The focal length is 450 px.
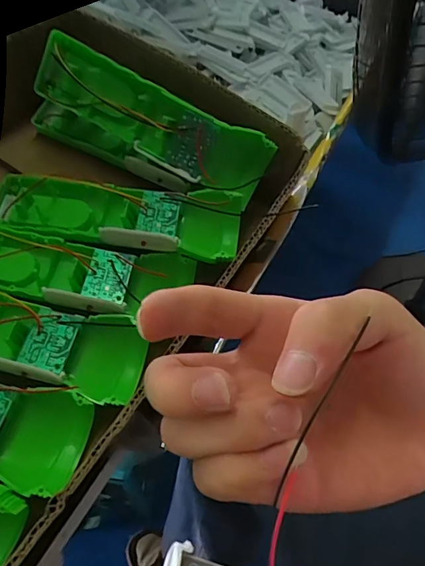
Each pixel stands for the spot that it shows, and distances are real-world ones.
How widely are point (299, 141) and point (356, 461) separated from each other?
0.671 feet

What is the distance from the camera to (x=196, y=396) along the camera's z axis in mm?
138

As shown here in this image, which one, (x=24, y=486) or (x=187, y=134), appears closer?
(x=24, y=486)

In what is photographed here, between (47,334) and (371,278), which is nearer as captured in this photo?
(47,334)

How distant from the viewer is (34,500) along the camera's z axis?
217 millimetres

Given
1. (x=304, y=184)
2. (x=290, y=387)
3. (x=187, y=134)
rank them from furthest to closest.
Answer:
(x=304, y=184) > (x=187, y=134) > (x=290, y=387)

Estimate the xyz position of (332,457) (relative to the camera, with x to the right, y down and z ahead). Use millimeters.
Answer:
(45, 65, 169)

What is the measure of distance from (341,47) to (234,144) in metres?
0.286

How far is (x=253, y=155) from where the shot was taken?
299 mm

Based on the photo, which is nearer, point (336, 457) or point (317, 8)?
point (336, 457)

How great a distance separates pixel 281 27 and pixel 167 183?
0.271 meters

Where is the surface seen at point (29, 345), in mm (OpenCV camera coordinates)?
(-101, 34, 250)

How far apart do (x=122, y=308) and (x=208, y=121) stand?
132 millimetres

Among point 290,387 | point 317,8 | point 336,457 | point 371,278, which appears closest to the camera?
point 290,387

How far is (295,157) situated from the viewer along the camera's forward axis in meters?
0.310

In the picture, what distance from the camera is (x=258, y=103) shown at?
1.366 ft

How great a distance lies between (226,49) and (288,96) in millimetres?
78

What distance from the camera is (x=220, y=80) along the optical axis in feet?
1.390

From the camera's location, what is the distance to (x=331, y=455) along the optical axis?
169mm

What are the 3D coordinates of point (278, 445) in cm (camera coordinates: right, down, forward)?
(2.1, 5.3, 14.7)

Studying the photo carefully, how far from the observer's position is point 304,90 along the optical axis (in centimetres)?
43.2

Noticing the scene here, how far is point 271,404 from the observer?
149mm

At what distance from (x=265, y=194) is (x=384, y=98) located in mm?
423
